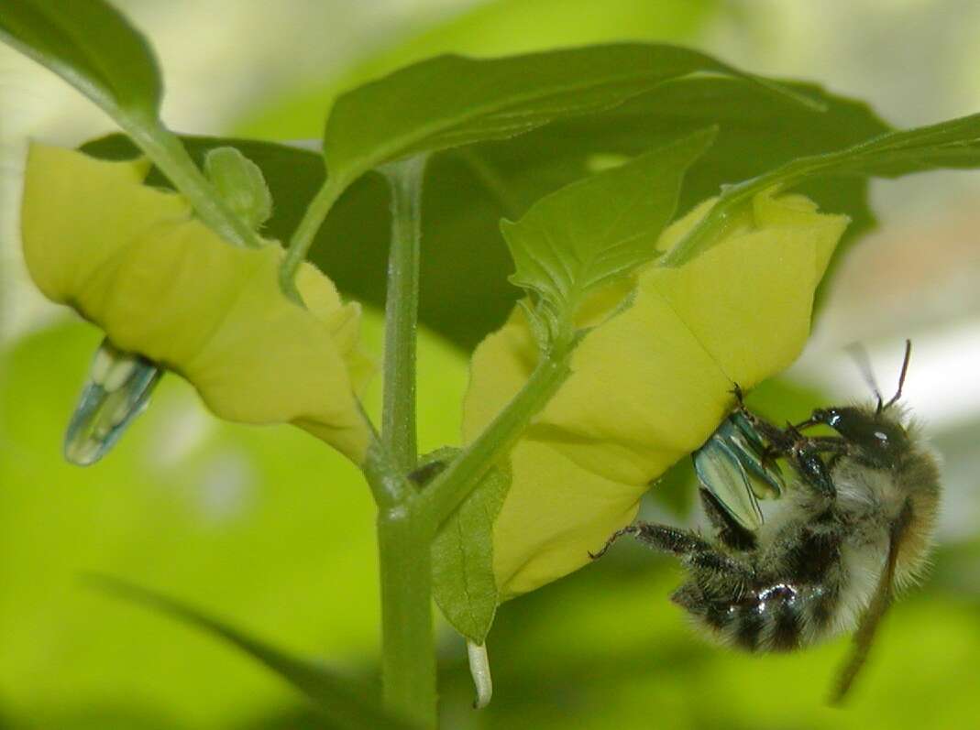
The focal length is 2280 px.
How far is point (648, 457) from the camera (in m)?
0.098
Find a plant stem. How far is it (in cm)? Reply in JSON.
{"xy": [395, 468], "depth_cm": 9.0}
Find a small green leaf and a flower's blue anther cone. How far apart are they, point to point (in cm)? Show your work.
Small green leaf: at (496, 98), depth ≈ 9.0 cm
Flower's blue anther cone: at (109, 402), depth ≈ 9.4 cm
Gap in the image plane ≈ 2.0 cm
Depth gap = 9.4 - 9.0 = 0.4 cm
Straight-line distance = sqrt(gap in the image plane^2 + depth gap^2) = sqrt(2.0^2 + 0.4^2) = 2.0 cm
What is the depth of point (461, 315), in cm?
12.6
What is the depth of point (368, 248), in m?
0.122
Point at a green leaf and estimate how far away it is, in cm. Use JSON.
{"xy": [541, 171], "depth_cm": 11.9}
